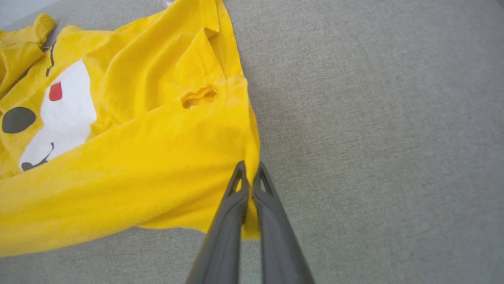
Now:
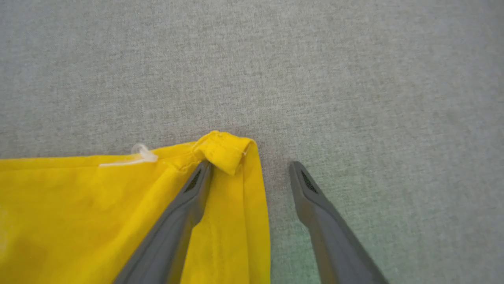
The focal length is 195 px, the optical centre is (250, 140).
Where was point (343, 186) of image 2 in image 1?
[313, 37]
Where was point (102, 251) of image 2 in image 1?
[181, 77]
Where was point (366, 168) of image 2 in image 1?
[326, 27]
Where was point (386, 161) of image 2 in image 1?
[338, 23]
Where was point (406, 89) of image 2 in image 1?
out of view
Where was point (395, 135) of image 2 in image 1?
[343, 11]
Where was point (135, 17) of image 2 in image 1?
out of view
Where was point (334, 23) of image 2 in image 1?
out of view
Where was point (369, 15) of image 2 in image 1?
out of view
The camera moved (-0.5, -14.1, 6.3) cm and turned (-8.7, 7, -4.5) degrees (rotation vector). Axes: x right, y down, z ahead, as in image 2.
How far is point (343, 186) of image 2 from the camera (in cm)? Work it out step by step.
Match in image 1: (313, 37)
Lens distortion: small
With the camera's turn undone = (313, 37) rotated by (8.7, -7, 4.5) degrees = (302, 5)
Parallax in y = 5 - 186 = -181 px
Pixels from centre = 5 - 140 = -135 px
Depth = (focal length × move down - pixels from centre × move ahead) / parallax = (195 × (-14.1) - (-135) × 6.3) / (-181) = (-2749.5 - (-850.5)) / (-181) = -1899 / (-181) = 10.5 cm
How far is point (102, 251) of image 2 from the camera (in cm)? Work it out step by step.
Match in image 1: (181, 77)
Lens distortion: too large to triangulate
Depth ≈ 9.1 cm
